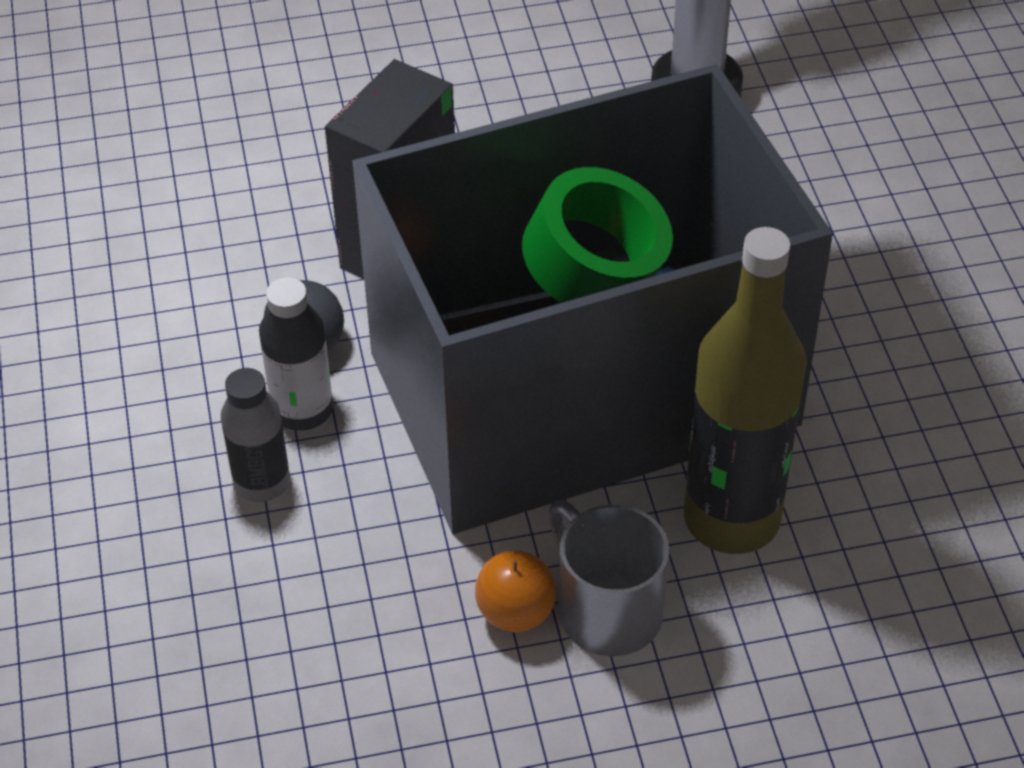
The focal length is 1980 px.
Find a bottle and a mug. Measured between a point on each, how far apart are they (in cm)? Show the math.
Bottle: at (746, 408), depth ≈ 138.4 cm
Mug: at (612, 563), depth ≈ 149.8 cm
Offset in the image plane ≈ 14.8 cm
Depth offset = 149.8 − 138.4 = 11.4 cm
Distance = √(offset in the image plane² + depth offset²) = √(14.8² + 11.4²) = 18.7 cm
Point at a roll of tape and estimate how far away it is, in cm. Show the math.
Pixel: (606, 210)
Opposite edges: (523, 249), (662, 209)
Size in pixels = √((662 − 523)² + (249 − 209)²) = 145 px
Actual size ≈ 11.1 cm
Distance from the camera = focal length × actual size ÷ size in pixels = 1980 × 11.1 ÷ 145 = 151.6 cm
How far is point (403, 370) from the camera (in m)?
1.531
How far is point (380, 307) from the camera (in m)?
1.549
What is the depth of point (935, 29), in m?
1.916
